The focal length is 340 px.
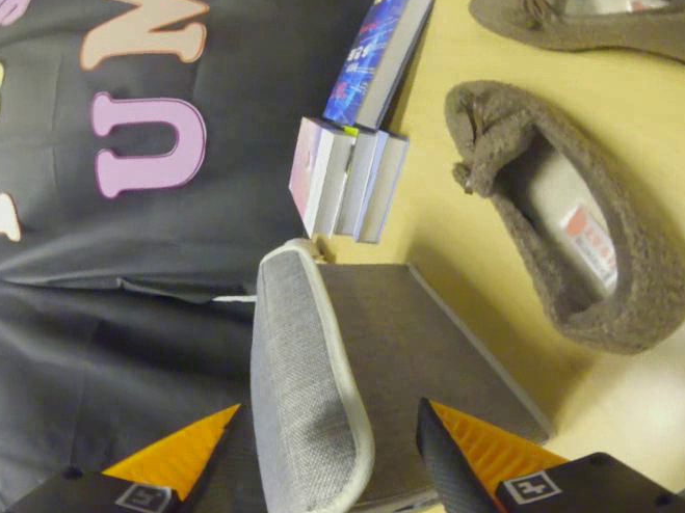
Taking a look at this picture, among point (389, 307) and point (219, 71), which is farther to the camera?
point (219, 71)

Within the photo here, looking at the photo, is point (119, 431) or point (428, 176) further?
point (119, 431)

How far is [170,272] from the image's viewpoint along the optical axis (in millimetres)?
978

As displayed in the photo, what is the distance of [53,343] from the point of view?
66.6 cm

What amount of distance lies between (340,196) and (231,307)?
0.703 meters

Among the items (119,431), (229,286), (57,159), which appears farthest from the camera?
(229,286)

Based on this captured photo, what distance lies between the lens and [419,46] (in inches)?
15.02

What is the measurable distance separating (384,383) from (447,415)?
0.248ft

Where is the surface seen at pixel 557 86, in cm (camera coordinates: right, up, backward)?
(16.6, 15.4, -19.2)

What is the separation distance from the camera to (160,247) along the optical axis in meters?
0.920

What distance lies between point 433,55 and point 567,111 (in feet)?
0.794

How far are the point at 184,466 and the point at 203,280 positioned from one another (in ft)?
3.362

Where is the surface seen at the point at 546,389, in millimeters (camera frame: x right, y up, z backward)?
(145, -105, -191)

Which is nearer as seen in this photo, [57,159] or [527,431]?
[527,431]

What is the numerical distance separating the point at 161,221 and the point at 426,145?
0.791 m

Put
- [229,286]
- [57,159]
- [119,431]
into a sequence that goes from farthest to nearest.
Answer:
[229,286] > [57,159] > [119,431]

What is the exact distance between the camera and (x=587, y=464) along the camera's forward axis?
58mm

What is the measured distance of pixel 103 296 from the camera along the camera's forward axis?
864 millimetres

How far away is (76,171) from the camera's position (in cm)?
69.6

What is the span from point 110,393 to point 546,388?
886mm

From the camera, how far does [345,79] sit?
0.473 meters

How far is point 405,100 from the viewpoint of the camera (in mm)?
422

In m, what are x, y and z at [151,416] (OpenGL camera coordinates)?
(-0.452, -0.427, -0.625)
